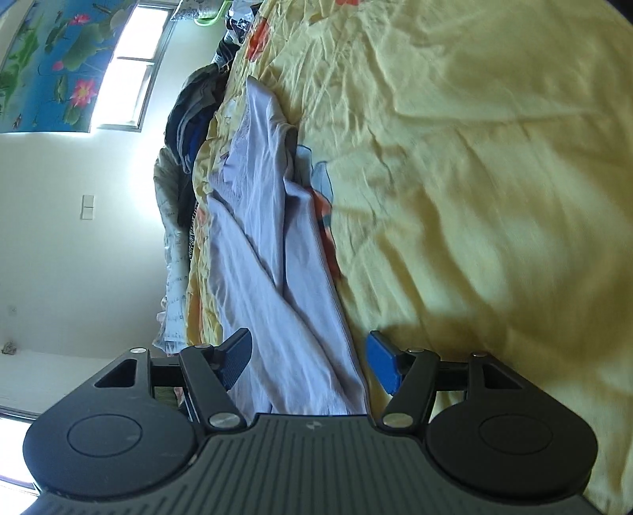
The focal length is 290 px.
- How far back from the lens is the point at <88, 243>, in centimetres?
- It's roughly 163.5 cm from the lens.
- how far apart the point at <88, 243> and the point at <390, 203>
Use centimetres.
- I'd say 221.2 cm.
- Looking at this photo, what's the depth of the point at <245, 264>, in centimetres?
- It's about 33.3 cm away.
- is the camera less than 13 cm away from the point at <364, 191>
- no
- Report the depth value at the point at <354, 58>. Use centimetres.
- 16.3 cm from the camera.
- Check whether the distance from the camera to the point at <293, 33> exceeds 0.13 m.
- yes
